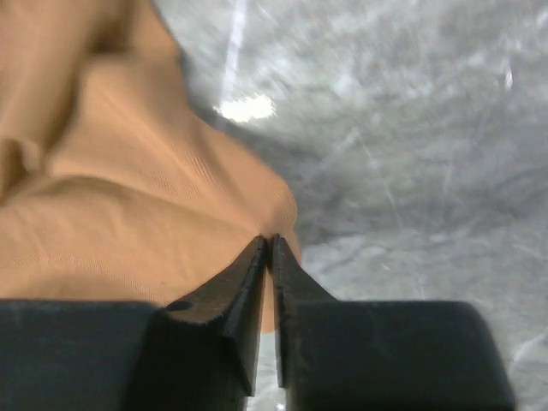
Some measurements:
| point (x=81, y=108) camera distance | 0.21 m. |
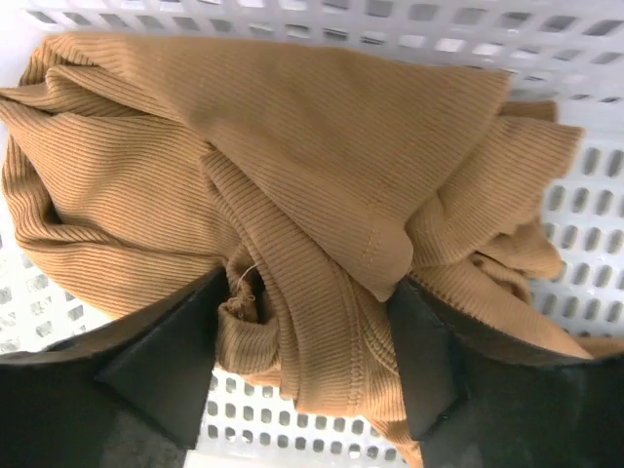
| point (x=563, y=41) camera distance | 0.10 m. |
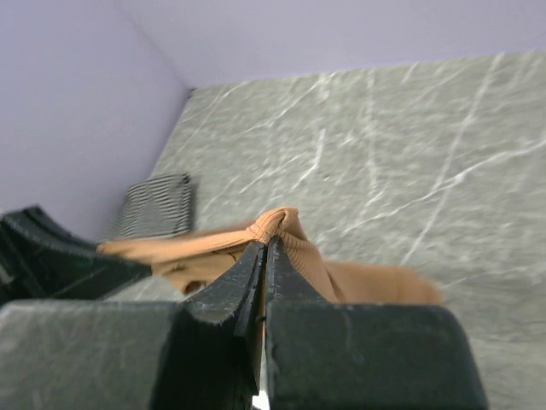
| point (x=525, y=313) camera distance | 0.43 m. |
